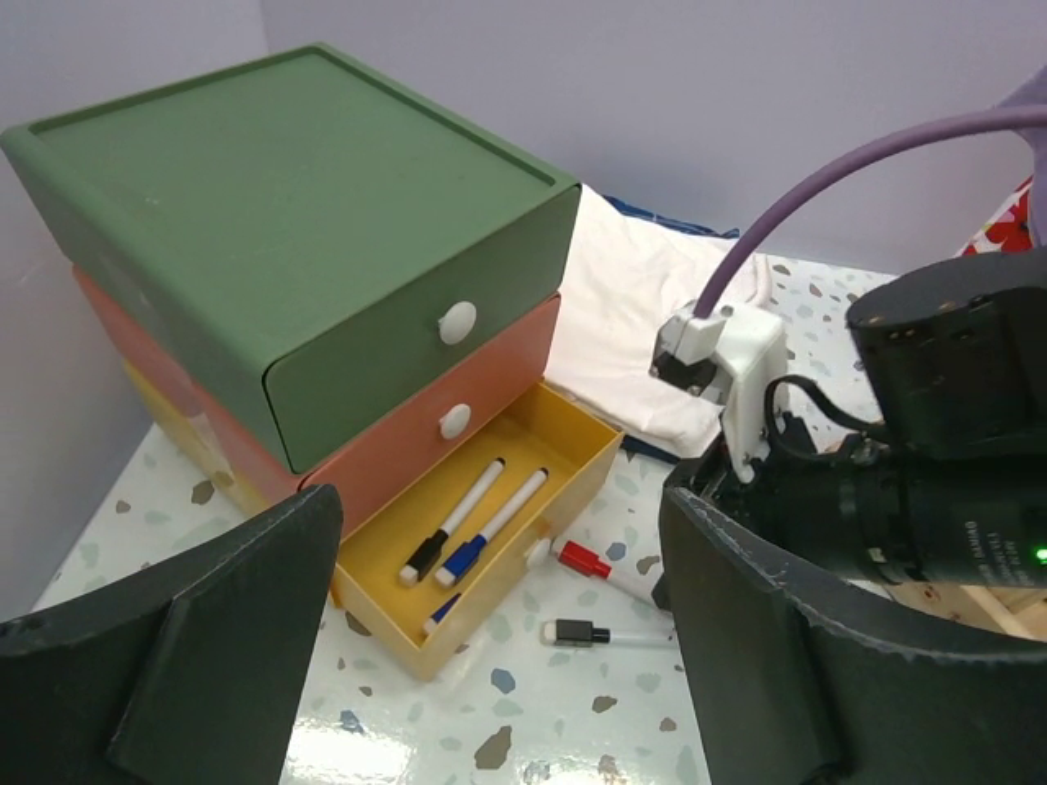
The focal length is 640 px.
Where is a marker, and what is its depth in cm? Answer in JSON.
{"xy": [422, 560], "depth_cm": 39.2}
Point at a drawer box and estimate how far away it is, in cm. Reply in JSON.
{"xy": [318, 237], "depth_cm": 26.8}
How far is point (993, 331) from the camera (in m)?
0.194
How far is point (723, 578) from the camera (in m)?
0.103
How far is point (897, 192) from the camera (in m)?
0.636
